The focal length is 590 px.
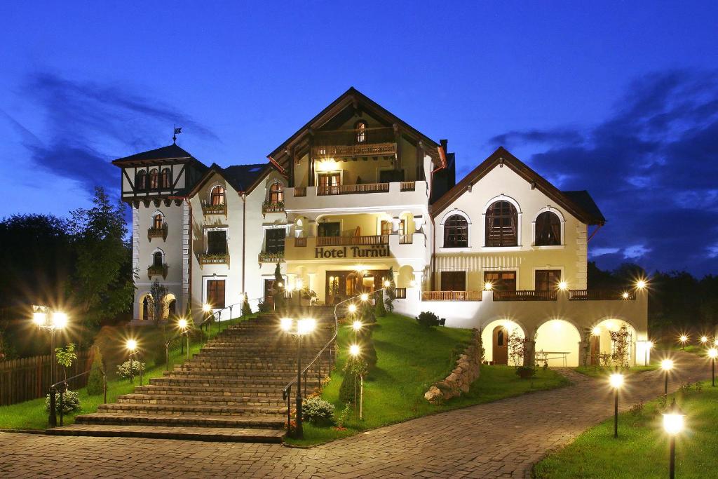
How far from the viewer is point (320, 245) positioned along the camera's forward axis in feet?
103

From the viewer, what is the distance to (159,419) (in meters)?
16.2

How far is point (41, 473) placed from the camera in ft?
38.7

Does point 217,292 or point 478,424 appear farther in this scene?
point 217,292

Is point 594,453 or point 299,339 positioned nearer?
point 594,453

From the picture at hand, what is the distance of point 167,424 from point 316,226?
1797 centimetres

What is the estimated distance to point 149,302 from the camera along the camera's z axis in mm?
37156

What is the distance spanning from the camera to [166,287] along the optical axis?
36.8 metres

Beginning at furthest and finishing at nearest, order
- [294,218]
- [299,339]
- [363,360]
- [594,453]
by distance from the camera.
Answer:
[294,218], [363,360], [299,339], [594,453]

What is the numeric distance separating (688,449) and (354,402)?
8.27m

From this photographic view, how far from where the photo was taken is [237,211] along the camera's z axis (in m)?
36.1

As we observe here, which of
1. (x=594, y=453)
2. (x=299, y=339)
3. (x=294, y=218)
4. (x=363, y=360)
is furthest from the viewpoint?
(x=294, y=218)

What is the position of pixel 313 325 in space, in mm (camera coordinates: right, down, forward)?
(-1218, 2287, 15617)

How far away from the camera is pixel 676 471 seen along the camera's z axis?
10.3 m

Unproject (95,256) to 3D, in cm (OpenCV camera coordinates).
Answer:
(-1260, 80, 2811)

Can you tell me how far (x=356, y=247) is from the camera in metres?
30.7

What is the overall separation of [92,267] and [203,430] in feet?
51.4

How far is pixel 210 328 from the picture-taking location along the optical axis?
97.4 feet

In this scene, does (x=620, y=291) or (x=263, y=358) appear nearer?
(x=263, y=358)

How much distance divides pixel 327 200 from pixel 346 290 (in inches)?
199

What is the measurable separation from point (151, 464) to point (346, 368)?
6496mm

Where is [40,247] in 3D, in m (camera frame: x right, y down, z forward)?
(-28.83, 0.76, 53.28)

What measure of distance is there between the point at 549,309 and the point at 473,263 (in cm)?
555
